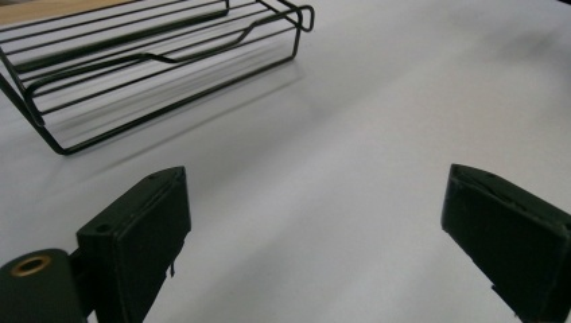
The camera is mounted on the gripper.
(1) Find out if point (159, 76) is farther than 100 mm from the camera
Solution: yes
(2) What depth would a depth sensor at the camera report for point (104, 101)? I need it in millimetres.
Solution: Maybe 217 mm.
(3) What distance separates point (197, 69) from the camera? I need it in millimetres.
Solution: Point (197, 69) sits about 252 mm away.
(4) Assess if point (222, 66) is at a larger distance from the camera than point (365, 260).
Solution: yes
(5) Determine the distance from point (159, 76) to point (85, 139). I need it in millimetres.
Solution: I get 80 mm.
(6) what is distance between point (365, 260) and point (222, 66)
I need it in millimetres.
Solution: About 197 mm, straight-line.
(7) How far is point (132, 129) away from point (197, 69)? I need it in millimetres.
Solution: I get 83 mm.
